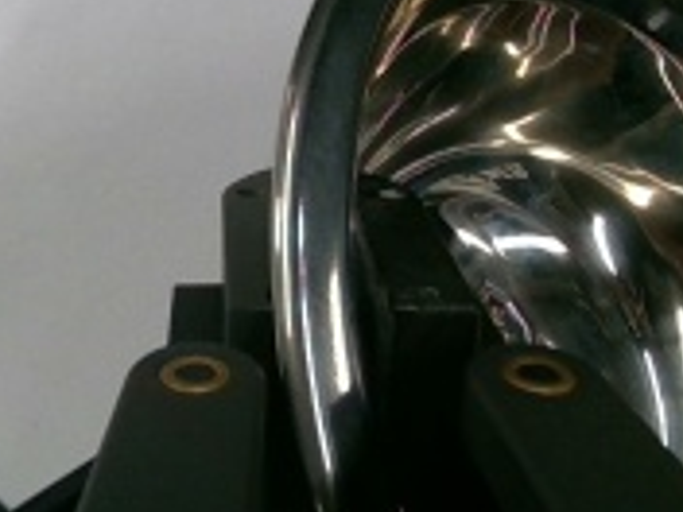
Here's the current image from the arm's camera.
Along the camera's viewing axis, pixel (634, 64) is 0.169 m out.
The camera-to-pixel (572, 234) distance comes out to 0.172 m.
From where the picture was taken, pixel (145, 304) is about 0.144 m away.
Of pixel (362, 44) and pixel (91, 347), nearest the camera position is pixel (362, 44).
